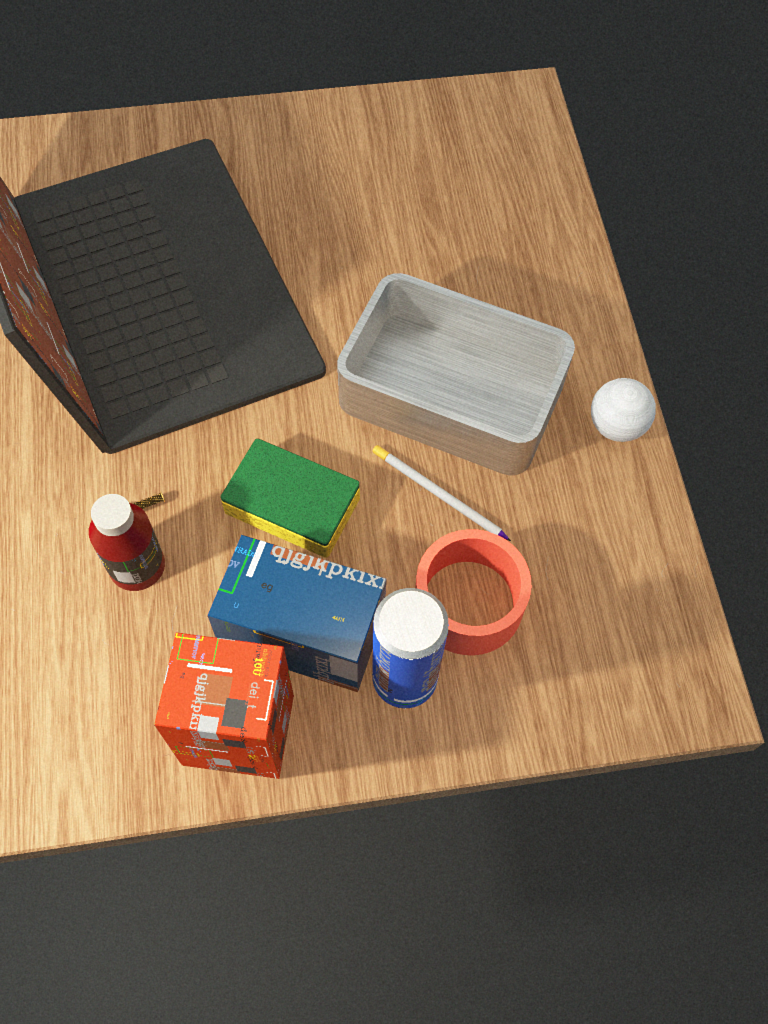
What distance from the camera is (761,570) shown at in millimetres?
1878

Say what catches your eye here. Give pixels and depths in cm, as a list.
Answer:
- box (226, 705): 72.1 cm

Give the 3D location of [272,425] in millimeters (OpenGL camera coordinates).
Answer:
(-102, 79, -963)

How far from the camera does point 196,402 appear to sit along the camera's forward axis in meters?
0.958

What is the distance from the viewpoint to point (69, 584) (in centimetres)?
89.0

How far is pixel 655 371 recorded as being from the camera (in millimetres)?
2062

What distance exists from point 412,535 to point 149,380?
0.928 feet

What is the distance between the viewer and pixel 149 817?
0.807 m

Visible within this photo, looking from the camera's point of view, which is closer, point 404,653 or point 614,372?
point 404,653

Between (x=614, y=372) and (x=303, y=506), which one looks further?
(x=614, y=372)

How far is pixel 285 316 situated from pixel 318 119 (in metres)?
0.270

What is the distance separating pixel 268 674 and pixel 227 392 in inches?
12.89

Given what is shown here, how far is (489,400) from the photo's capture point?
0.975 meters

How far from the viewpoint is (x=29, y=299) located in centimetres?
87.5

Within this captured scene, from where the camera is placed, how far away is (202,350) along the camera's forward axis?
0.983m

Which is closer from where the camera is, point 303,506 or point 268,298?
point 303,506

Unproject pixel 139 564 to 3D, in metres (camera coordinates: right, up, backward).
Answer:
(-0.197, -0.042, -0.848)

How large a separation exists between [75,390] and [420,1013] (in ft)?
3.659
